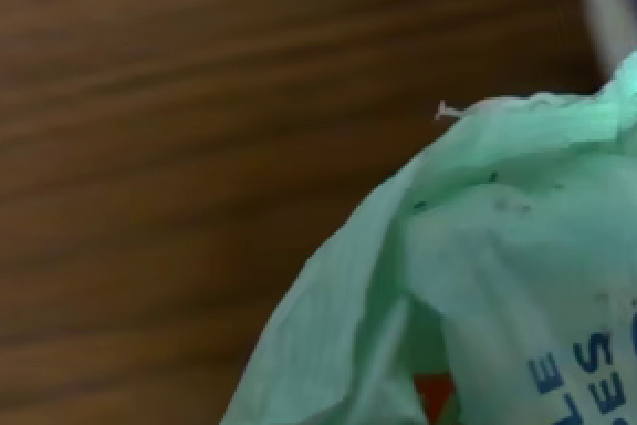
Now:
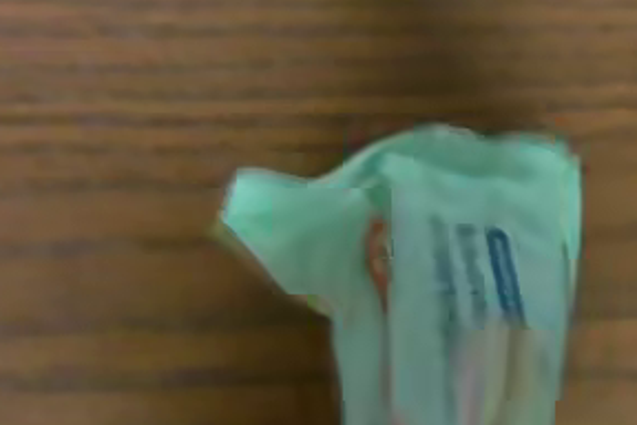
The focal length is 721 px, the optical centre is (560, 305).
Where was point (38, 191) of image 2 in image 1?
[188, 152]
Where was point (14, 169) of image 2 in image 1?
[159, 132]
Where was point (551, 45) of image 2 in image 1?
out of view
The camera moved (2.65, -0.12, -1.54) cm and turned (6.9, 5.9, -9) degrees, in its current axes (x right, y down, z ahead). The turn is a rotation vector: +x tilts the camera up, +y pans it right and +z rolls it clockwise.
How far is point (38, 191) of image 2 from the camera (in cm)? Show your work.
Match in image 1: (188, 152)
Lens distortion: too large to triangulate
Estimated depth ≈ 14.0 cm
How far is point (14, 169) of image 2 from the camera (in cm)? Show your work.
Match in image 1: (159, 132)
Lens distortion: too large to triangulate
Estimated depth ≈ 14.0 cm
